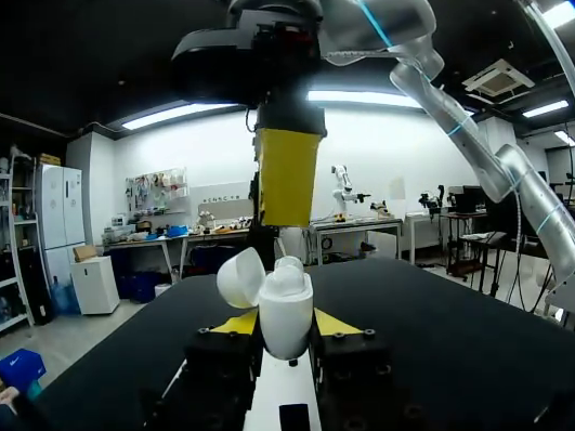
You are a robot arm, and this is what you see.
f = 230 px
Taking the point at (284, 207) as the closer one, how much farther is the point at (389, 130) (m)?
3.05 metres
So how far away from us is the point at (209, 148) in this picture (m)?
3.10 metres
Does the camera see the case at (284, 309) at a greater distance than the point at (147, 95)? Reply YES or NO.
NO
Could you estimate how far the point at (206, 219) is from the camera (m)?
2.98 metres
